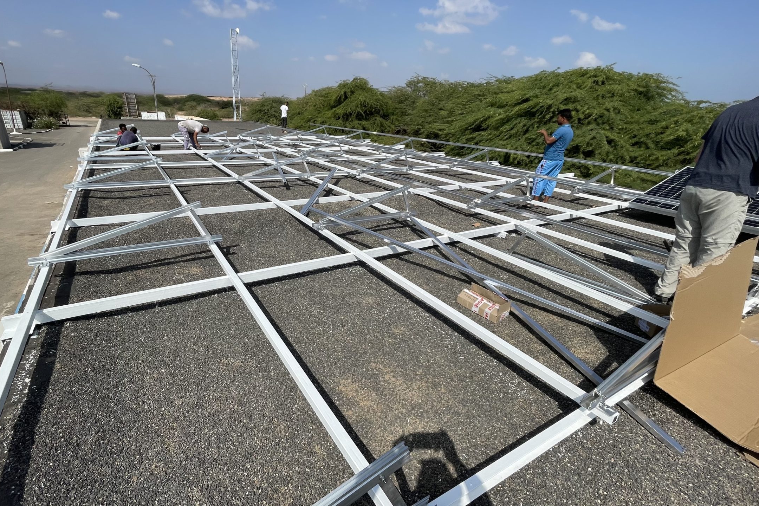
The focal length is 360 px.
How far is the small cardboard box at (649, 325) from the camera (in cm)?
275.8
